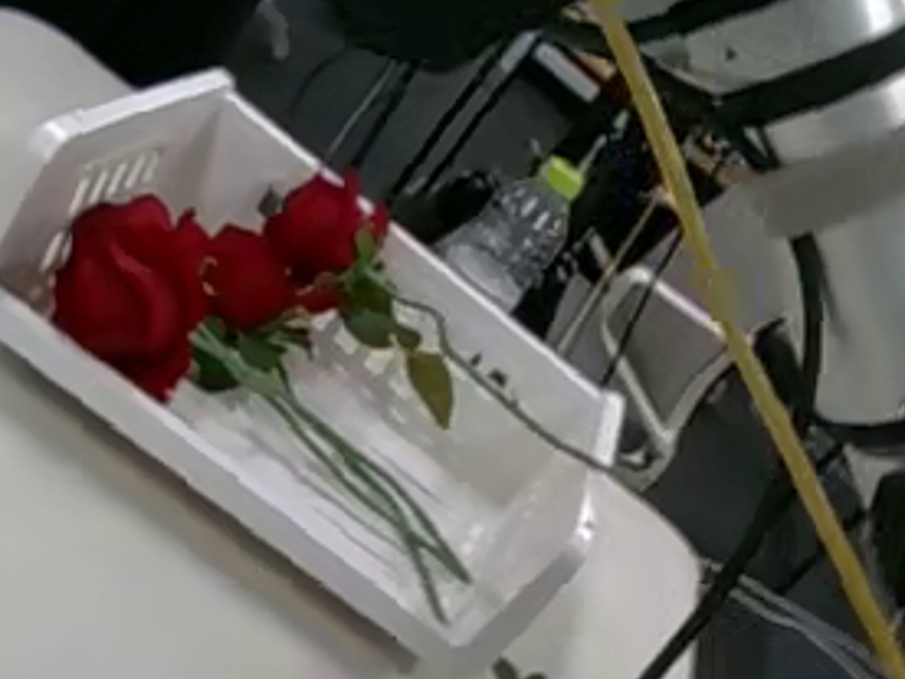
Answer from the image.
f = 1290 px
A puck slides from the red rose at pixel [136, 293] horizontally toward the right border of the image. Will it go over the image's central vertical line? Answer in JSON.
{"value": "yes"}

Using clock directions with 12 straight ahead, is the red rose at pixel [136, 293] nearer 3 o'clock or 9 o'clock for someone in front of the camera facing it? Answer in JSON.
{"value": "3 o'clock"}

